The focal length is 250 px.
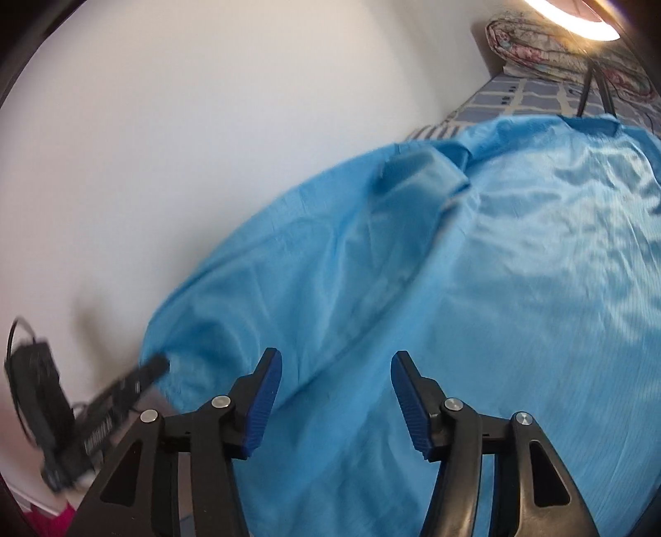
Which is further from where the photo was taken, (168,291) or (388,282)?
(168,291)

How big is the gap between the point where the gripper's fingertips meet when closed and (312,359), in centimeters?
10.3

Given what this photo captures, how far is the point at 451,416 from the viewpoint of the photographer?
2.66 inches

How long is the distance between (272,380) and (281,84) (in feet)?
1.28

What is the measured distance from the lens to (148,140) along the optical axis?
218mm

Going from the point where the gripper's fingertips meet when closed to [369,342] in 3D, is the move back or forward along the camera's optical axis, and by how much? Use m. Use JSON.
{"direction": "forward", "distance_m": 0.073}

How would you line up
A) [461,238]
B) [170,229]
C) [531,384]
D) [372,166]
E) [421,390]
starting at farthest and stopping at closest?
[372,166] > [170,229] > [461,238] > [531,384] > [421,390]

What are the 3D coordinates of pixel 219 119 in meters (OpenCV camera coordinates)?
(-0.151, -0.221, 0.263)

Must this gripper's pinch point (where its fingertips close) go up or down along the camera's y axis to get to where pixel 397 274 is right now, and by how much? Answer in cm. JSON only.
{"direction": "up", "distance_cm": 4.6}

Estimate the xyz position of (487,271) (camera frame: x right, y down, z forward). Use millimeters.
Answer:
(132, -11, 185)

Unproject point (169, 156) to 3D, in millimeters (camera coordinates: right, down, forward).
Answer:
(-207, -163, 246)

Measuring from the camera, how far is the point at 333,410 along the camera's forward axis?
0.18 metres

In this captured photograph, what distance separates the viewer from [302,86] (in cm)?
30.5

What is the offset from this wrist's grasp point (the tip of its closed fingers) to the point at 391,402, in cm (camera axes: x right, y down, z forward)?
(4.3, 5.0, 3.8)

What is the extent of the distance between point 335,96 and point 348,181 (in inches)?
6.82

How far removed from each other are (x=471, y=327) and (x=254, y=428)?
0.533 feet

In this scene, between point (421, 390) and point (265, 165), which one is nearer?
point (421, 390)

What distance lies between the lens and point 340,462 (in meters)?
0.15

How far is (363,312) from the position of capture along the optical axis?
23.4cm

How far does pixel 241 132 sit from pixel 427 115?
1.460 ft

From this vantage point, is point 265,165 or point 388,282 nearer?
point 388,282

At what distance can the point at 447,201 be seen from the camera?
0.843 ft

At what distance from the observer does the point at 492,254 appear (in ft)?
0.62

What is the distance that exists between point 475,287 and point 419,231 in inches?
3.85

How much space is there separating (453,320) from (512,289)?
0.06 metres

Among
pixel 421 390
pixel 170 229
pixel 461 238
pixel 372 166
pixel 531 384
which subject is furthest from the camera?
pixel 372 166

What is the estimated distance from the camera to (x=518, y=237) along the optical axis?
7.20 inches
